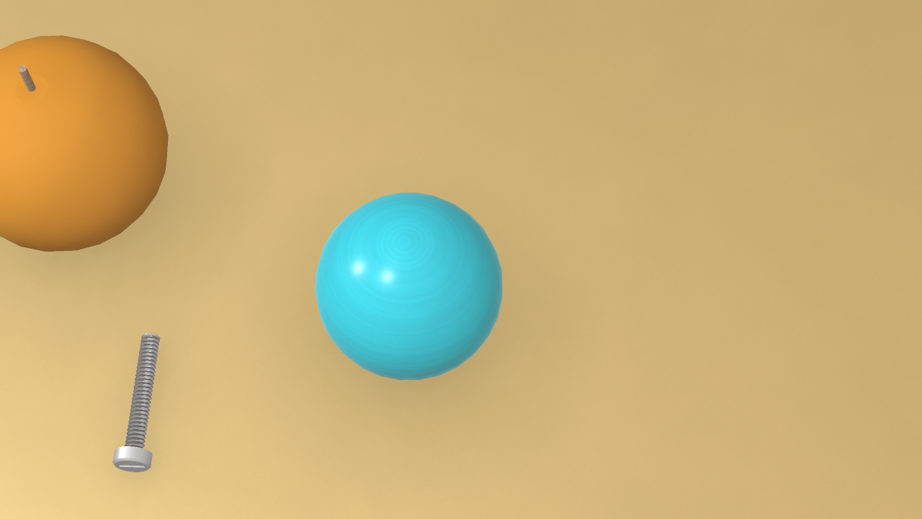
Relative to the camera, the ball seen at (408, 286) sits at a depth of 424 mm.
The distance from the camera to the bolt seen at (140, 410) is 457 mm.
The distance of point (332, 280) from the bolt seen at (140, 410) is about 76 mm.
Point (86, 48) lies at roughly 461 mm from the camera.
The range from the camera to point (459, 263) is 430 mm.
